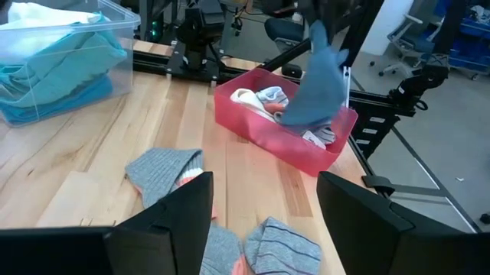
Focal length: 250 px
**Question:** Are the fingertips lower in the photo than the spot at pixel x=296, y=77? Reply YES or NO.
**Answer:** YES

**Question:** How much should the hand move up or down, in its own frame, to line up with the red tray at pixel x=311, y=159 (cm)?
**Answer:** 11.9 down

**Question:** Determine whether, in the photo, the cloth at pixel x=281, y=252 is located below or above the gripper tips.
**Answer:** below

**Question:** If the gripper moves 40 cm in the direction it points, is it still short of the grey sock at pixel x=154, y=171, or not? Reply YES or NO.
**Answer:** NO

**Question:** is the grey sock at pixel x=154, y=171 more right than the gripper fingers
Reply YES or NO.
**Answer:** NO

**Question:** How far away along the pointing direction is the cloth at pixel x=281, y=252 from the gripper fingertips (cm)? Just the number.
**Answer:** 13.2

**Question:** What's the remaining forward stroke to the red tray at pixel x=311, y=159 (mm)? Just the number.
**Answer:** 289

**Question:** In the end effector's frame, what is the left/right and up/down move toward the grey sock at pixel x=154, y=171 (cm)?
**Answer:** 14.1 to the left, 10.5 down

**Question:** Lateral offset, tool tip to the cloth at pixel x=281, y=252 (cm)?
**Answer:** 3.0 to the right

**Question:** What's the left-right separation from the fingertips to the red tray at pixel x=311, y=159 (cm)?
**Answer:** 9.9 to the right

